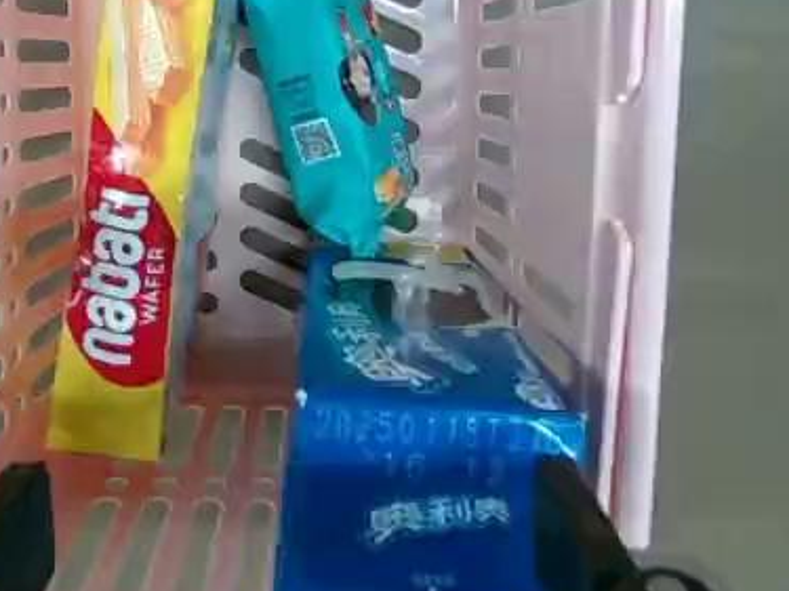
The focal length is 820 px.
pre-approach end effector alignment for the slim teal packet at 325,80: right: 2 millimeters, then up: 73 millimeters
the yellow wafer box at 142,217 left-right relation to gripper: left
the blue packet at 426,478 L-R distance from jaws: right: 25 millimeters
